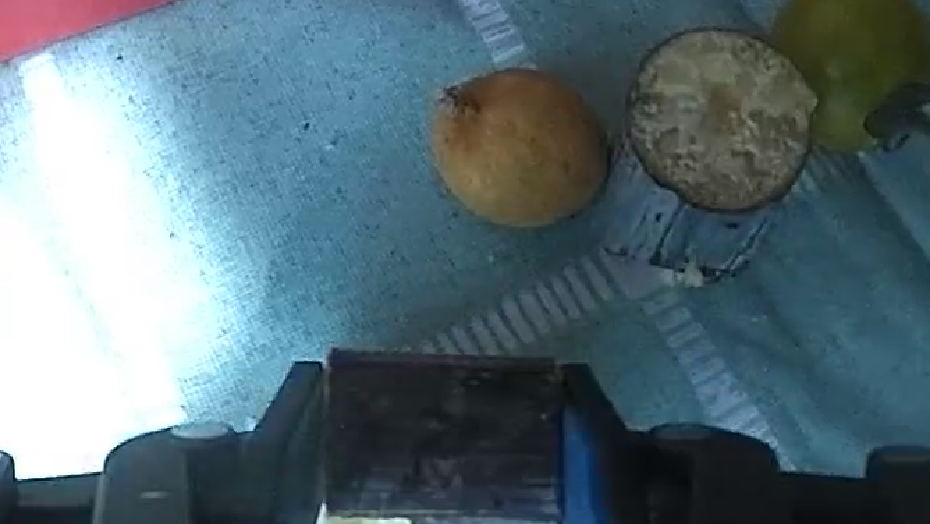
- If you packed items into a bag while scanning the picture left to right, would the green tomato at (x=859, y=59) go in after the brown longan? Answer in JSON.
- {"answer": "yes"}
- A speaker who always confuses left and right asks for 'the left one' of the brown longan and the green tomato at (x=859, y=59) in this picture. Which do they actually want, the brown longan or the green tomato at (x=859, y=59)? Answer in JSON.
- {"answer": "the green tomato"}
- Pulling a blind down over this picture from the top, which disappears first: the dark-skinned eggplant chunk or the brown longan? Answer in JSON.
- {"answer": "the brown longan"}
